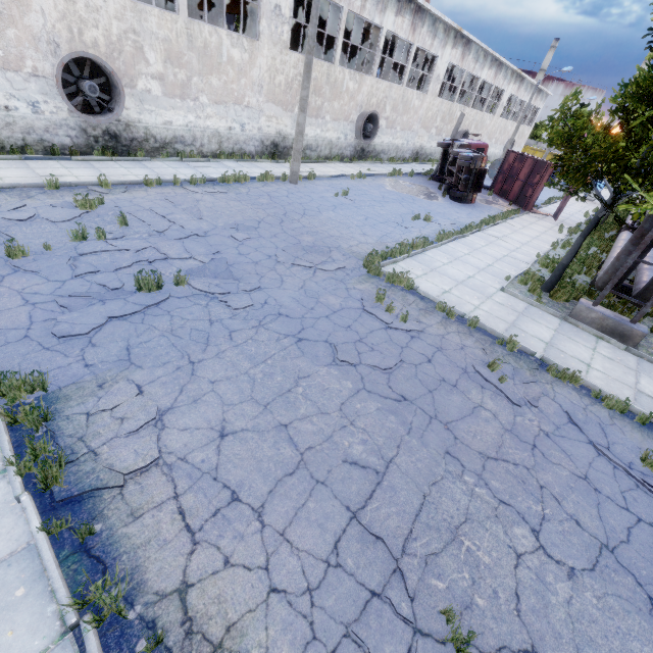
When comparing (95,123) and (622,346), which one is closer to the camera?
(622,346)

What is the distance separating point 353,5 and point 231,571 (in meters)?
26.3

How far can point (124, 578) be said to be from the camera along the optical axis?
3.25 meters

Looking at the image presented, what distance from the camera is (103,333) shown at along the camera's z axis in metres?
5.83

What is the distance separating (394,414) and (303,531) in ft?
8.00

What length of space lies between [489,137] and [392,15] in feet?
90.0

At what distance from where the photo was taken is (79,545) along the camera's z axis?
3383 millimetres

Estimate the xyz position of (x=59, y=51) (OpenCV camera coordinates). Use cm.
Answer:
(-949, -978, 1162)

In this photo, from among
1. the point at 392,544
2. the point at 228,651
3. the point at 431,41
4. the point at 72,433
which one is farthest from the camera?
the point at 431,41

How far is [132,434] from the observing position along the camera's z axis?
14.6 ft

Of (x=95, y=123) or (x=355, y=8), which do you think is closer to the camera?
(x=95, y=123)

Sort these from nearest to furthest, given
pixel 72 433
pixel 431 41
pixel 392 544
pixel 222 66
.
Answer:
pixel 392 544
pixel 72 433
pixel 222 66
pixel 431 41

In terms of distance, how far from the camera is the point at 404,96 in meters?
26.3

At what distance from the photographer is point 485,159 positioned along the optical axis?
19344mm

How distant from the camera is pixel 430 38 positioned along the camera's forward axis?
24.9 metres

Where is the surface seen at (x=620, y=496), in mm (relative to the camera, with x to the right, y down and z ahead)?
(4687, 2705, 5199)

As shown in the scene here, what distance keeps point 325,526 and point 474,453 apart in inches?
110

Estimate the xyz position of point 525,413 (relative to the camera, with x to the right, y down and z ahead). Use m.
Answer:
(3.86, 1.69, 6.31)

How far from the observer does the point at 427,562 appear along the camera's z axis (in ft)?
12.8

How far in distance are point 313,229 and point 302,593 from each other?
10.7 meters

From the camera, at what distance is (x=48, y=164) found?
12.0 m

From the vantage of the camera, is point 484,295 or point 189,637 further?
point 484,295

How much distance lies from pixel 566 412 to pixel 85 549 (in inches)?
314
